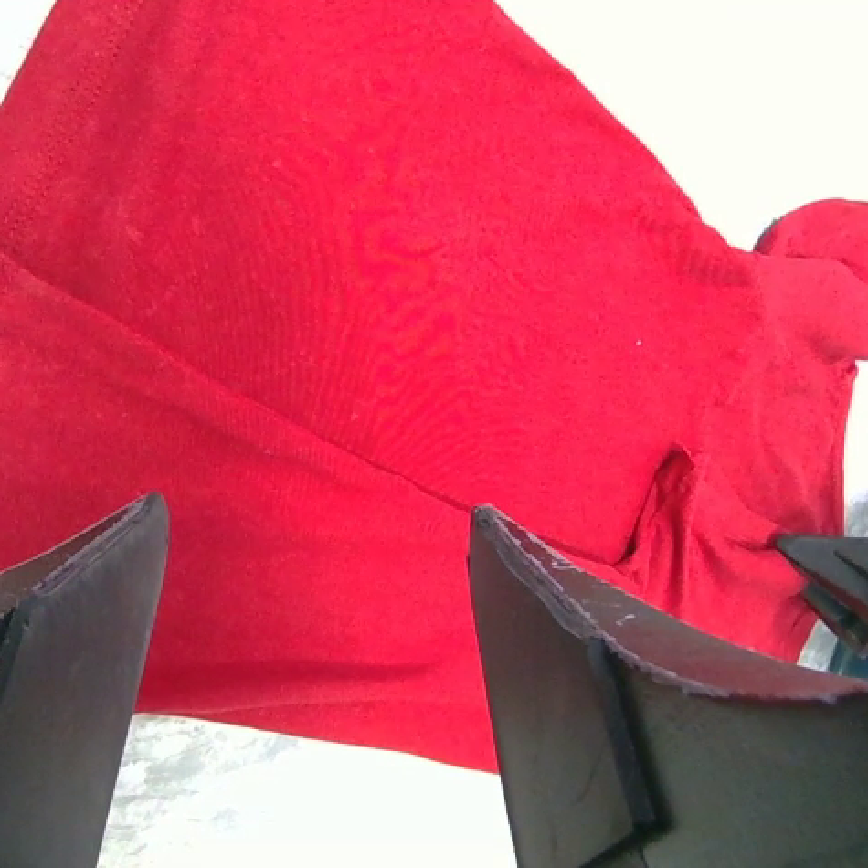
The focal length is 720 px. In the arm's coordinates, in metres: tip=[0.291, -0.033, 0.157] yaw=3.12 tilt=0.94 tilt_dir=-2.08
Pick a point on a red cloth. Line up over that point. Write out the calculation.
Red cloth: at (317, 265)
Where the gripper would land: (128, 452)
Offset right in the image: about 0.079 m
Offset up in the image: about 0.076 m
Image right, in the arm's axes = (cos(yaw), sin(yaw)) = (cos(3.12), sin(3.12)) = (-1.000, 0.022)
Image up, in the arm's axes = (-sin(yaw), cos(yaw)) = (-0.022, -1.000)
Move = offset right * image right + offset up * image up = 0.079 * (-1.000, 0.022) + 0.076 * (-0.022, -1.000) = (-0.081, -0.074) m
Target = tip + move = (0.291, -0.033) + (-0.081, -0.074) = (0.210, -0.107) m
Distance to move = sqrt((-0.081)^2 + (-0.074)^2) = 0.110 m
Lined up before moving (within 0.02 m)? 0.110 >= 0.02, so no
